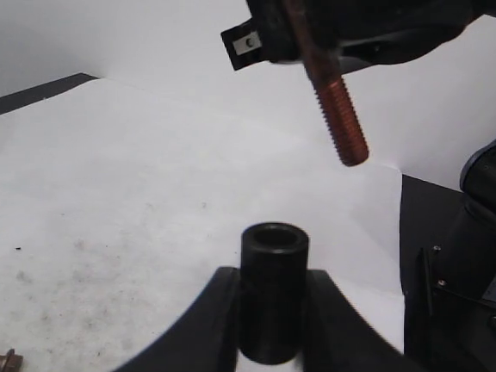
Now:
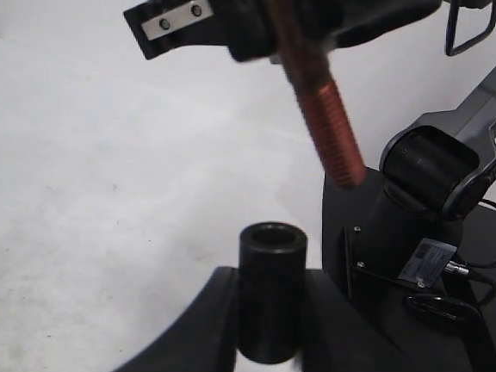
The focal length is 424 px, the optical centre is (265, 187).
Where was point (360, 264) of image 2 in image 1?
[441, 283]
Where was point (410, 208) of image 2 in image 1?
[493, 226]
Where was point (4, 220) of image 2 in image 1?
[115, 231]
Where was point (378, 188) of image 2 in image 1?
[458, 206]
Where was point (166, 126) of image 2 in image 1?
[246, 150]
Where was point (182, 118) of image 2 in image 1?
[260, 142]
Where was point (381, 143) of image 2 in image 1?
[461, 163]
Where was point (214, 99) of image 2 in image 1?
[290, 124]
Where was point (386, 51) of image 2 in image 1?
[463, 70]
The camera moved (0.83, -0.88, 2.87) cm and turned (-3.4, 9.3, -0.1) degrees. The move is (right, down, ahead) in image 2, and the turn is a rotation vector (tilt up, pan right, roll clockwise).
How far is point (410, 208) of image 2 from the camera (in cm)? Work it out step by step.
In image 1: (493, 226)
Lens distortion: small
With the camera's turn undone = (493, 226) rotated by (3.4, -9.3, 0.1) degrees = (410, 199)
Shift in y = 199 − 208 = -9 px, too small to triangulate
Depth ≈ 42.2 cm
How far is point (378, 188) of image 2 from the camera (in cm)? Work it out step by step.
In image 1: (458, 206)
Lens distortion: small
With the camera's turn undone = (458, 206) rotated by (3.4, -9.3, 0.1) degrees = (380, 181)
Shift in y = 181 − 188 = -7 px, too small to triangulate
Depth ≈ 67.9 cm
